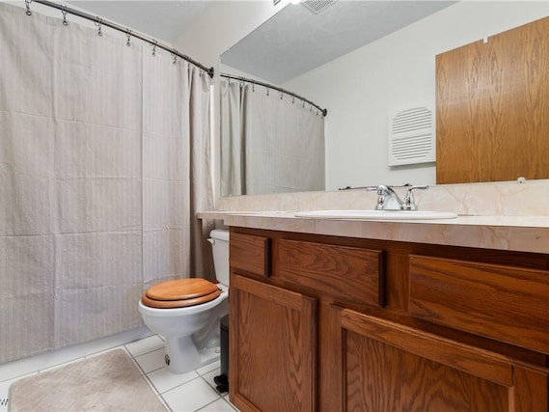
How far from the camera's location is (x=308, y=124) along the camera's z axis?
1.46m

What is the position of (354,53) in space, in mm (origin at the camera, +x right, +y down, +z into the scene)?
(357, -686, 1259)

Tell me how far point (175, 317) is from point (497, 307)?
1.23m

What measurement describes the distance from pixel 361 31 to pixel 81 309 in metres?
2.02

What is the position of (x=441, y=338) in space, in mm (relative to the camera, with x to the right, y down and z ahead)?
(339, 269, 579)

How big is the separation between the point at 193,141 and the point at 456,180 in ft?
5.07

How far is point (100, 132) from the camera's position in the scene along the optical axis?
1.55 metres

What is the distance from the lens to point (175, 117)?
5.97ft

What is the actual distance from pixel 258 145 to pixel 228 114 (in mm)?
372

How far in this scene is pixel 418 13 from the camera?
1.09m

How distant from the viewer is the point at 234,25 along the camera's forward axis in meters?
1.84

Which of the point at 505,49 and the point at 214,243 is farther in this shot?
the point at 214,243

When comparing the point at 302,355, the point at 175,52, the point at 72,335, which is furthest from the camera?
the point at 175,52

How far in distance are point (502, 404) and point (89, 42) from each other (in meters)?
2.18

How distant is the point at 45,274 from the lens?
1391mm

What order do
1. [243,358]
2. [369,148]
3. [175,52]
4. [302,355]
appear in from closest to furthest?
[302,355] < [243,358] < [369,148] < [175,52]

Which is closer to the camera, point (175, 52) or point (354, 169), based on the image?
point (354, 169)

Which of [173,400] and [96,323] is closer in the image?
[173,400]

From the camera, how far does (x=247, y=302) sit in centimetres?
101

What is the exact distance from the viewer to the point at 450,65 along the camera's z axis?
101 cm

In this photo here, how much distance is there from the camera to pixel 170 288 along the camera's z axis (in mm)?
1442

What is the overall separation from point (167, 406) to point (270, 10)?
2.10 metres

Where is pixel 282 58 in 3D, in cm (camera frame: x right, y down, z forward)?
(4, -84, 157)
